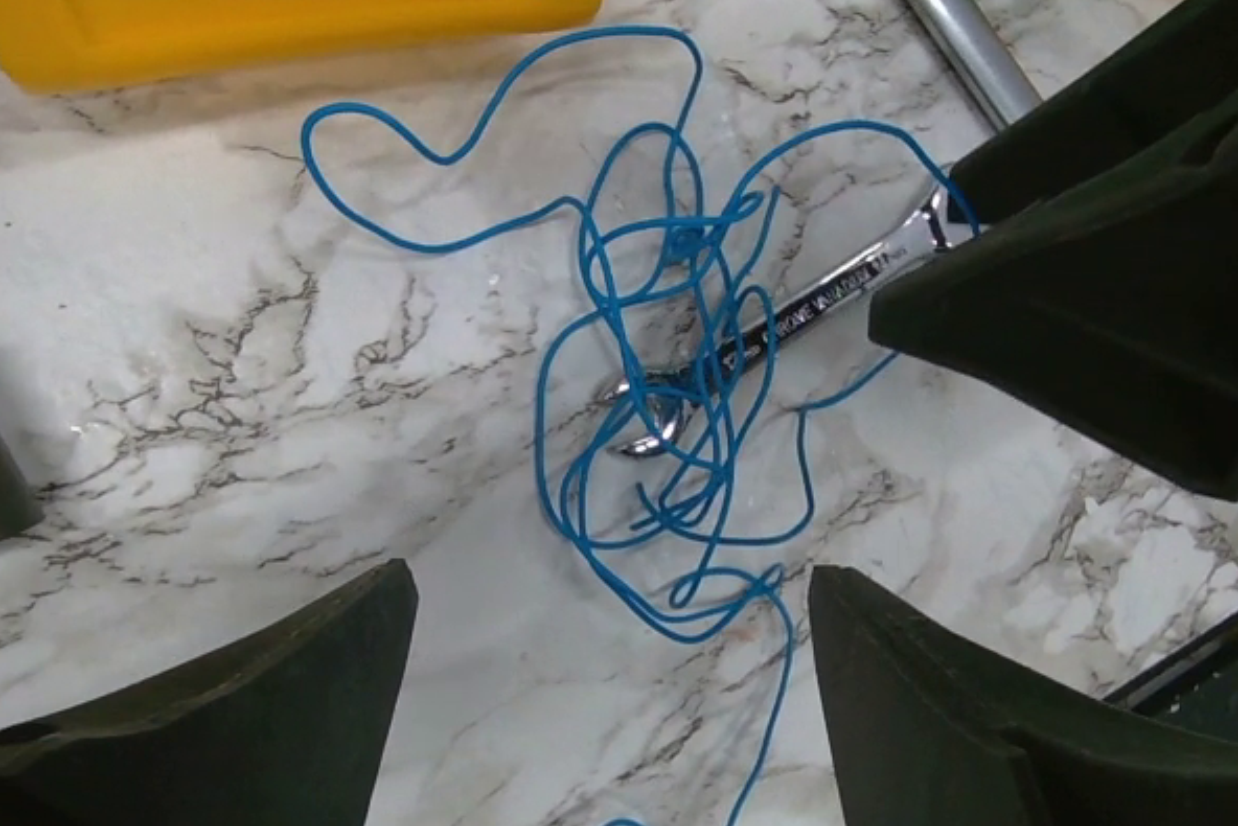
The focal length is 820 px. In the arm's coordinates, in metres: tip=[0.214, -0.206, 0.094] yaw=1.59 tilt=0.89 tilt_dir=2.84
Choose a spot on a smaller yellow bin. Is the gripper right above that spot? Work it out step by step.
Smaller yellow bin: pixel (63, 30)
Going straight down, the gripper lands at: (524, 541)
Gap right in the picture ≈ -0.092 m
Gap up in the picture ≈ 0.102 m
Picture right, in the arm's axes = (cos(yaw), sin(yaw)) = (cos(1.59), sin(1.59)) = (-0.019, 1.000)
Picture up, in the arm's axes = (-sin(yaw), cos(yaw)) = (-1.000, -0.019)
Move = gap right × picture right + gap up × picture up = -0.092 × (-0.019, 1.000) + 0.102 × (-1.000, -0.019) = (-0.100, -0.094) m
Goal = tip + move = (0.214, -0.206) + (-0.100, -0.094) = (0.114, -0.300) m
Length of the move = √((-0.100)² + (-0.094)²) = 0.137 m
Lined up (within 0.02 m)? 0.137 ≥ 0.02, so no
